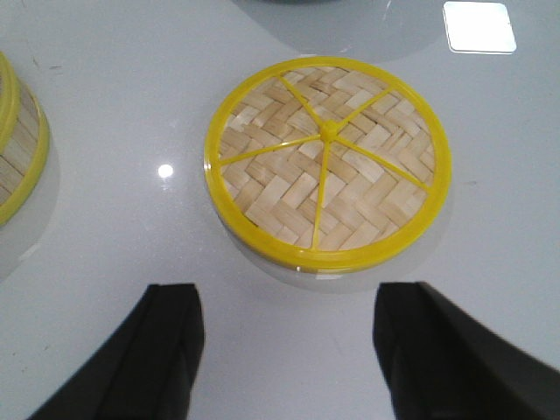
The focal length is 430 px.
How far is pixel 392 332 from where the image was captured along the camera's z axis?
0.315 feet

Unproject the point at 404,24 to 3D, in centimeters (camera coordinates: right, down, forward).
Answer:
(14.2, -19.6, 48.5)

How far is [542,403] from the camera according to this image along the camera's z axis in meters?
0.065

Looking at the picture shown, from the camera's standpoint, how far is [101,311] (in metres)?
0.340

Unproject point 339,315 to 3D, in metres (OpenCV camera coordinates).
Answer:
(0.049, 0.091, 0.342)

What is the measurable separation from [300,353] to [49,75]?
1.204 feet

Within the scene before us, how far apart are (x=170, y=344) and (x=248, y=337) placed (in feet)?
0.842

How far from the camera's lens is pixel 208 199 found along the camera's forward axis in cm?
38.5

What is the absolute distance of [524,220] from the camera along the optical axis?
1.249 ft

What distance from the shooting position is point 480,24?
0.486 metres

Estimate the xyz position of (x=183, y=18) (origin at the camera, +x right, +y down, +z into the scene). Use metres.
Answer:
(-0.104, -0.201, 0.482)

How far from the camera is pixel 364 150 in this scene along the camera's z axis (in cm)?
36.3

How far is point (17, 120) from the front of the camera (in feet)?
1.173

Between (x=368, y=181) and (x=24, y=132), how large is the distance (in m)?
0.291

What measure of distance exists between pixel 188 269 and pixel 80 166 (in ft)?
0.475

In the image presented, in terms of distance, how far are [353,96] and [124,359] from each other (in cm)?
35.2

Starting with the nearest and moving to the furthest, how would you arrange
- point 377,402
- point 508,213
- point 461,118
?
point 377,402
point 508,213
point 461,118

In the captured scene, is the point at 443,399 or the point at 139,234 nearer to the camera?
the point at 443,399

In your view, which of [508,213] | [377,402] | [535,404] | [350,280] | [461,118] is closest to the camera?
[535,404]

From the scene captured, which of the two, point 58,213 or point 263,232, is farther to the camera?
point 58,213

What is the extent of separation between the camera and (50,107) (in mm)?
426

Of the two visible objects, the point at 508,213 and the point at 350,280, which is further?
the point at 508,213

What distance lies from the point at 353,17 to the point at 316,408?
0.399m
